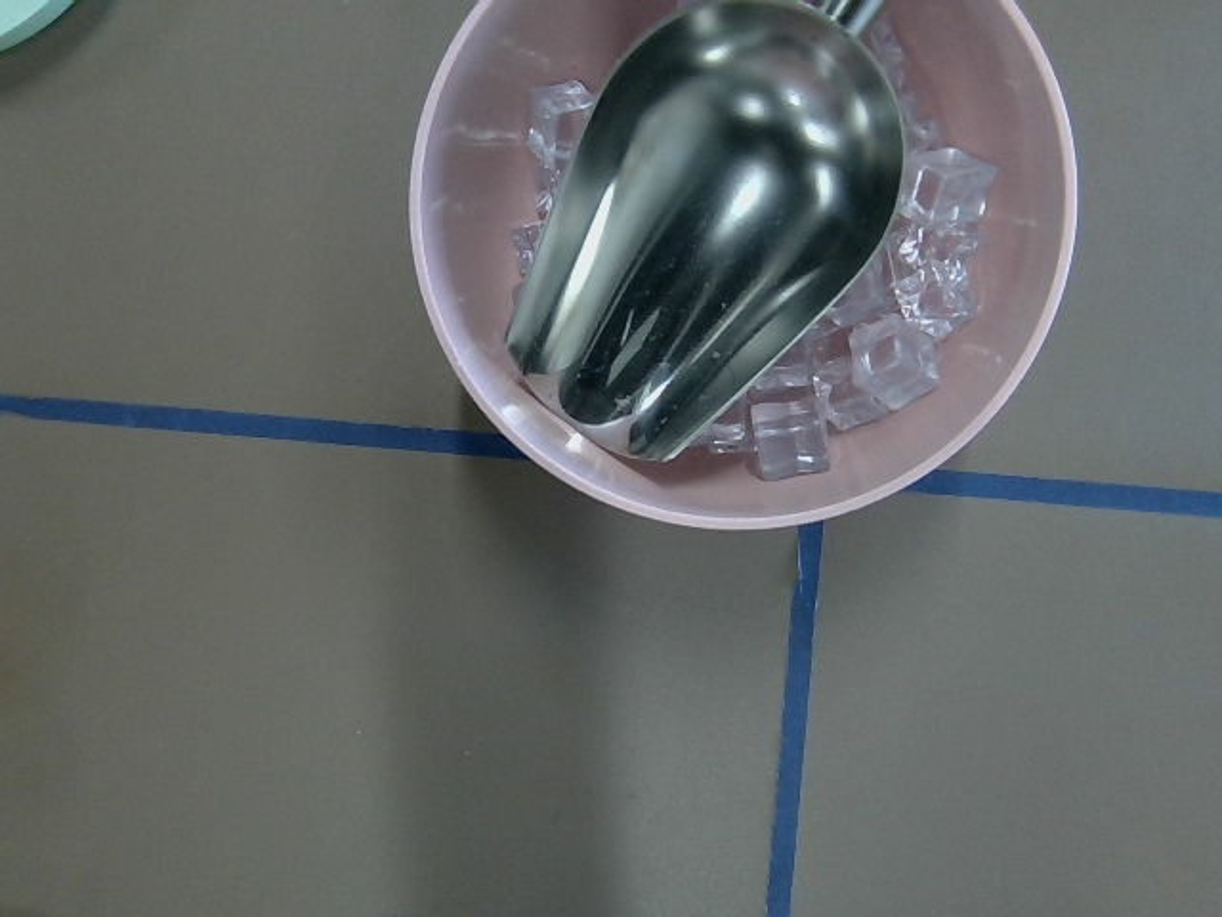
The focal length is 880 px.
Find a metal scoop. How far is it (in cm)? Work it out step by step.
Position in the image: (728, 195)
Edge pixels: (575, 153), (858, 272)
Span in the image = sqrt((858 - 575)^2 + (272 - 153)^2) = 307 px
Physical span ≈ 9.7 cm
Distance = focal length * physical span / span in the image = 880 * 9.7 / 307 = 27.8 cm
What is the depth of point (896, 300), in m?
0.310
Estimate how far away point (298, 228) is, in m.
0.374
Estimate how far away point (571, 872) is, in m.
0.366
